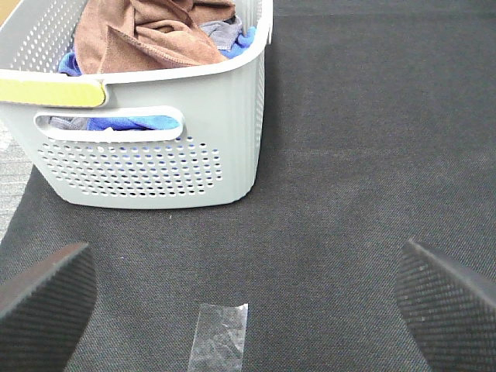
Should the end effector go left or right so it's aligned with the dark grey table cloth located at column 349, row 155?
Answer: Right
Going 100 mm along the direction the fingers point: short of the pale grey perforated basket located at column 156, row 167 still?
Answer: Yes
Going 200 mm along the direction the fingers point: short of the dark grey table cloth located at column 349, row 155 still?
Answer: Yes
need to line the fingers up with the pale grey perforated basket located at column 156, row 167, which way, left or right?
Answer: Left
